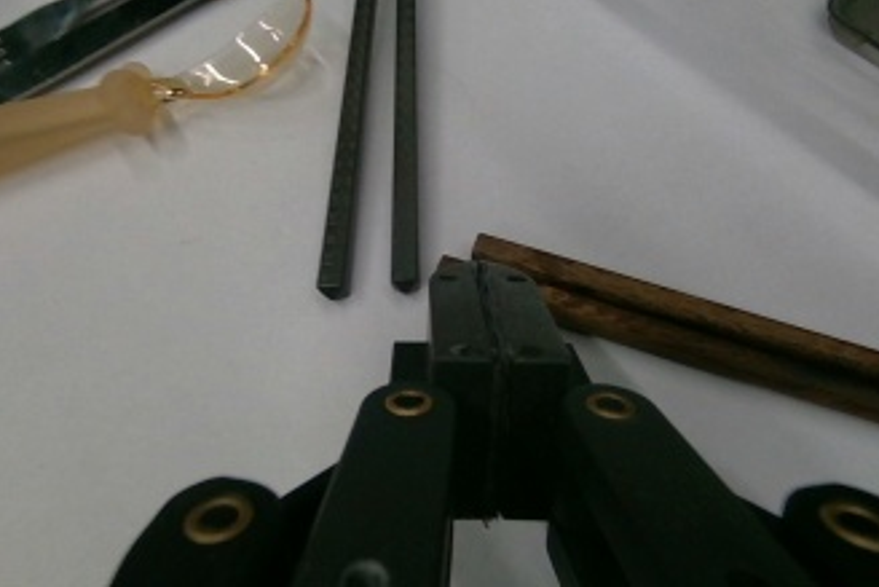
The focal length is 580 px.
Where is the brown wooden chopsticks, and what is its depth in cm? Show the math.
Position in the image: (759, 347)
Edge pixels: (722, 374), (741, 310)
Span in the image = √((741 - 722)² + (374 - 310)²) = 67 px
True span ≈ 1.3 cm
Depth = focal length · true span / span in the image = 580 · 1.3 / 67 = 11.3 cm
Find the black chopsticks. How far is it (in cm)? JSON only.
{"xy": [406, 119], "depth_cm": 14.3}
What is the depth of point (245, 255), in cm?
13.5
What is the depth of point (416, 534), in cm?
5.0
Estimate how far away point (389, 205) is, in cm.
13.6
